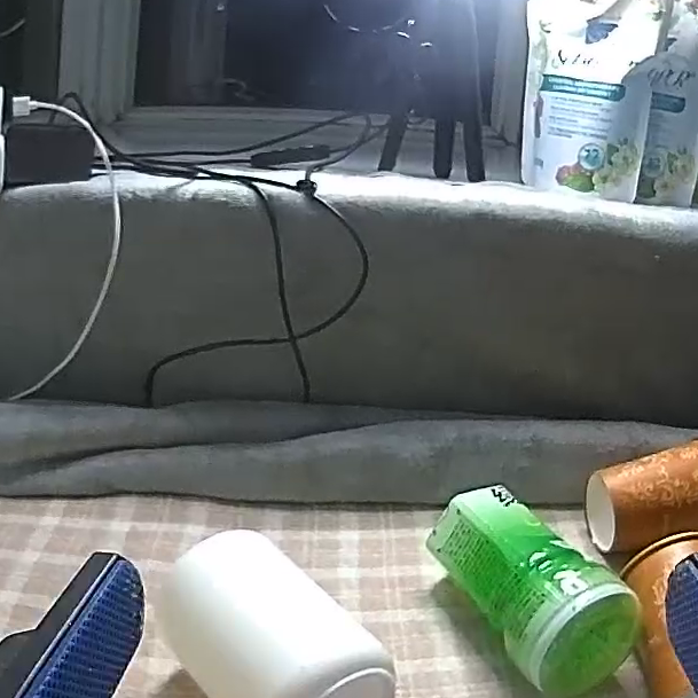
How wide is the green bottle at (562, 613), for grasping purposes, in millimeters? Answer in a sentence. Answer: The real-world width of the green bottle at (562, 613) is close to 54 millimeters.
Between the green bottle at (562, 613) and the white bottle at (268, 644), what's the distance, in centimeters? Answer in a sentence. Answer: The Euclidean distance from the green bottle at (562, 613) to the white bottle at (268, 644) measures 13.0 centimeters.
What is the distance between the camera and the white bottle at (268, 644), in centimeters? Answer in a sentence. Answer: Measured from the camera, the white bottle at (268, 644) is 25.7 centimeters away.
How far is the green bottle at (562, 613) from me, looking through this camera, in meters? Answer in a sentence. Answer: In this image, the depth of the green bottle at (562, 613) is roughly 0.298 meters.
